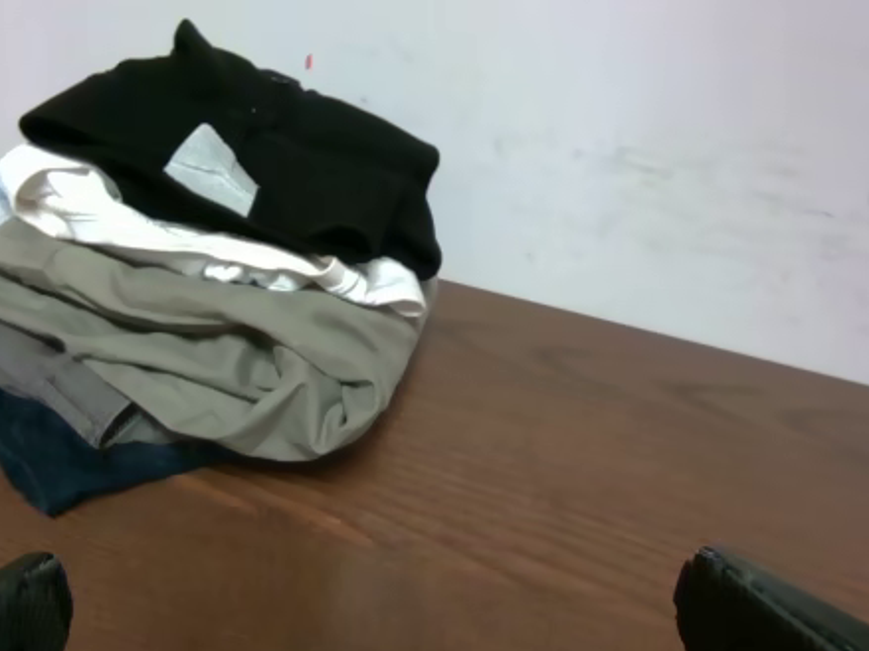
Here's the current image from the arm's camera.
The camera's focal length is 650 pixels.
From the camera, how far is the white garment at 62,196? Measure in m. Just the number.
=> 0.342
For my depth test, please say which of the black garment at 339,167 and the khaki garment at 260,369 is the farther object.
=> black garment
Need to know how long the black garment at 339,167 is before moving on. Measure in m. Just the number.
=> 0.233
